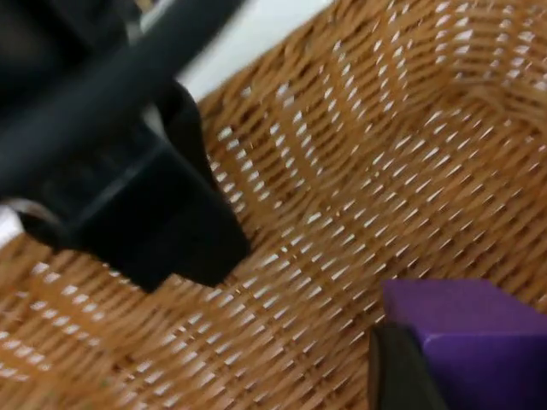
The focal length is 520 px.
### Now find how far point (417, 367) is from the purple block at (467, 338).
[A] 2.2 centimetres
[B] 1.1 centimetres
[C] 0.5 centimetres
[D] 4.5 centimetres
A

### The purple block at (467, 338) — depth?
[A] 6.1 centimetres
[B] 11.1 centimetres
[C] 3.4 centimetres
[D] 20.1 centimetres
B

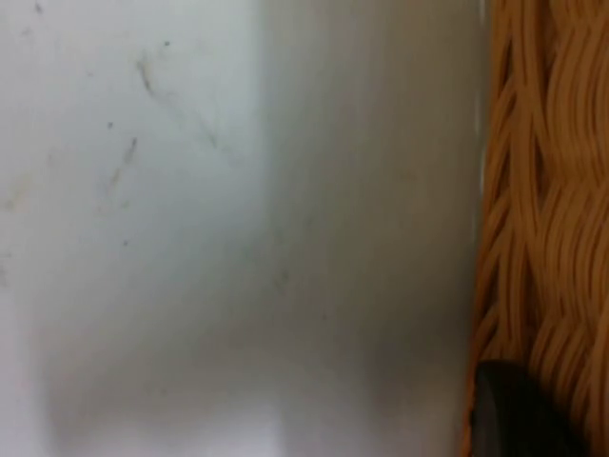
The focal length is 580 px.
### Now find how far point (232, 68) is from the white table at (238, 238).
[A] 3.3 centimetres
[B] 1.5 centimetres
A

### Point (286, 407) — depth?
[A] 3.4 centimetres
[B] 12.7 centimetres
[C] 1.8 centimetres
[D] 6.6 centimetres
B

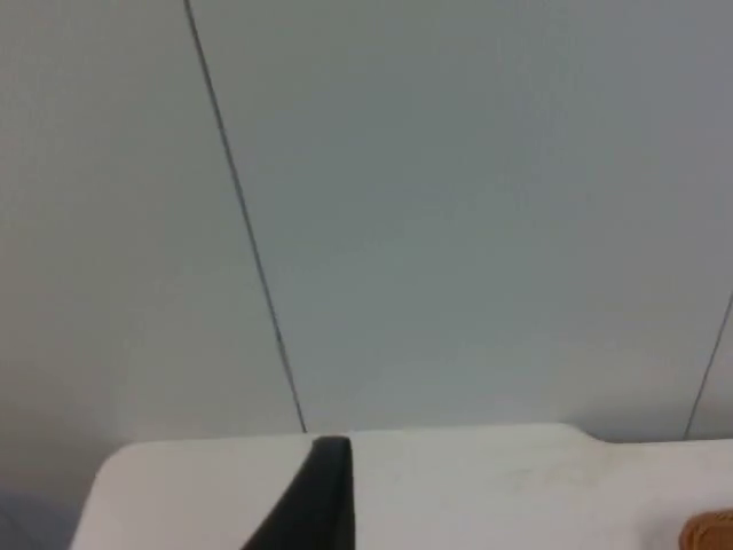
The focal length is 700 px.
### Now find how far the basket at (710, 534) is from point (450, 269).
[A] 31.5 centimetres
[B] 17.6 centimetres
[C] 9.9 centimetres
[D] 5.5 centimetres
A

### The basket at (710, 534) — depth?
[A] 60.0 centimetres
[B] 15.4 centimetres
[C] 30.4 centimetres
A

